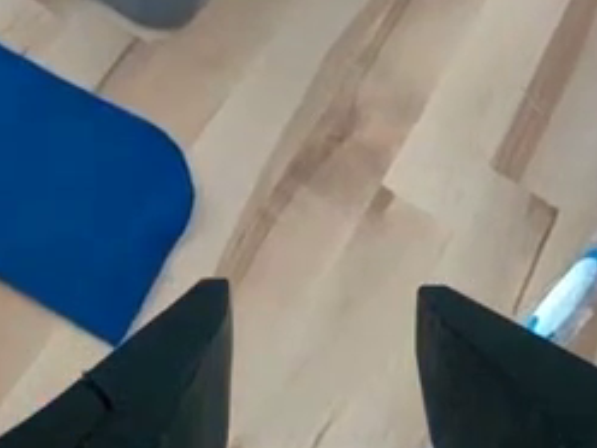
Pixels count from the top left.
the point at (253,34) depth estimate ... 0.407 m
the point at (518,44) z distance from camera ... 0.447 m
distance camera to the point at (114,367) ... 0.079 m
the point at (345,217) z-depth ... 0.381 m
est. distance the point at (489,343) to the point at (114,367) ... 0.040 m
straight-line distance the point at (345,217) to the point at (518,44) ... 0.158 m
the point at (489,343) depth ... 0.088 m
